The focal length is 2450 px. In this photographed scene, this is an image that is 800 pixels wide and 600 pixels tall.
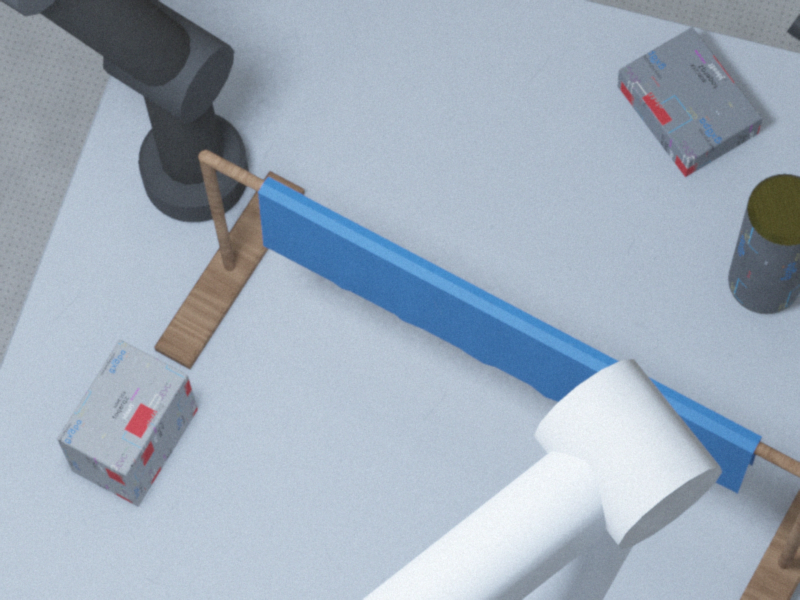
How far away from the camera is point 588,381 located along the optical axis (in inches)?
48.12

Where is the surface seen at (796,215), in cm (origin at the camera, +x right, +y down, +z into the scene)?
(26.6, -5.7, 164.6)

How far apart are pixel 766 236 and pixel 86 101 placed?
1300 mm

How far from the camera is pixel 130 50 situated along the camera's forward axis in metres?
1.522

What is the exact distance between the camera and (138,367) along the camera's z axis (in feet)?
5.508

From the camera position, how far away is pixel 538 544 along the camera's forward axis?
1.216 metres

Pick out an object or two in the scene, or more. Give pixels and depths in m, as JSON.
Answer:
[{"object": "can", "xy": [768, 247], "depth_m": 1.653}]

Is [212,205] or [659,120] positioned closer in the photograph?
[212,205]

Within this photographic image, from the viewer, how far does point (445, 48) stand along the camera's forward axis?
1849mm

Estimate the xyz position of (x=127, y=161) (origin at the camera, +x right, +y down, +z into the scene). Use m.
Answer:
(-0.202, -0.103, 1.819)

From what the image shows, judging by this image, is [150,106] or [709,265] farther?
[709,265]

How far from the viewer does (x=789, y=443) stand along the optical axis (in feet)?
5.665

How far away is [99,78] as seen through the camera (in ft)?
9.160

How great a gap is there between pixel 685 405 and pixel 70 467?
45.7cm

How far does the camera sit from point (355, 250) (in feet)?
5.183

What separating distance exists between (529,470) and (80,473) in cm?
56.6

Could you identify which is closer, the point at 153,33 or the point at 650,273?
the point at 153,33

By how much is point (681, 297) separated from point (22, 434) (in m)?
0.483
